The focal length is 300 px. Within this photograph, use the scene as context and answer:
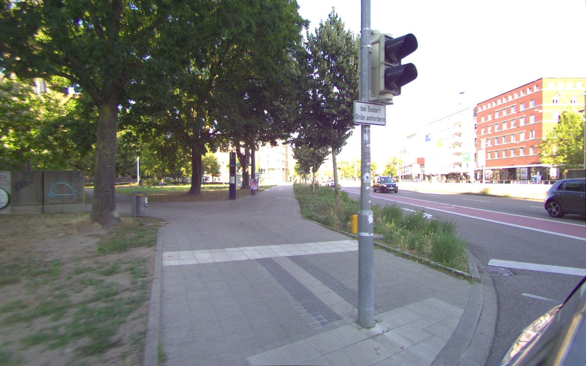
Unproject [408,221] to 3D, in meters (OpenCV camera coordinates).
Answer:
(3.52, 1.18, 8.93)

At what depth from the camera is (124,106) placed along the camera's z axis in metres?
8.12

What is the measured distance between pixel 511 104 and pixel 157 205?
7888 centimetres

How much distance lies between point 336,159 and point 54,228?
8.93 m

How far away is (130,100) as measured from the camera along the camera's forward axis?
8022mm

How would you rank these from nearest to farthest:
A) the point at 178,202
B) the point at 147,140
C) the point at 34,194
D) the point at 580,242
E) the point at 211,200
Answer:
1. the point at 580,242
2. the point at 34,194
3. the point at 178,202
4. the point at 211,200
5. the point at 147,140

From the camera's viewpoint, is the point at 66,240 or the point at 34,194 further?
the point at 34,194

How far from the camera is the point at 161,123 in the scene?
680 inches

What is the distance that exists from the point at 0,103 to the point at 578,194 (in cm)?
2434

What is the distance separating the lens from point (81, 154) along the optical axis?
42927 mm

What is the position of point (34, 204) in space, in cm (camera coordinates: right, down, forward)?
(-852, 81, 1013)

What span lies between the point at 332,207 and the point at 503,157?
75.7 metres

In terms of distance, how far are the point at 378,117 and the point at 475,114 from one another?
92.2 metres

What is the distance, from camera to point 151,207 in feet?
41.6

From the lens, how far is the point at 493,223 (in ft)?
32.6

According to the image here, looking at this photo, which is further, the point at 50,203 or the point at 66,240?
the point at 50,203

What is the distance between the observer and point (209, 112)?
42.1 ft

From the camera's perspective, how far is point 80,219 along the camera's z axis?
8016mm

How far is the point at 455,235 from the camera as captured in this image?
822 centimetres

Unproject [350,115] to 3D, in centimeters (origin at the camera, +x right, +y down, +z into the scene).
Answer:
(226, -227, 1109)

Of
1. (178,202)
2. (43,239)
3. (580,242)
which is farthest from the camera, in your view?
(178,202)

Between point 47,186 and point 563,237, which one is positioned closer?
point 563,237

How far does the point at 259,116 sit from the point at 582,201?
1338cm
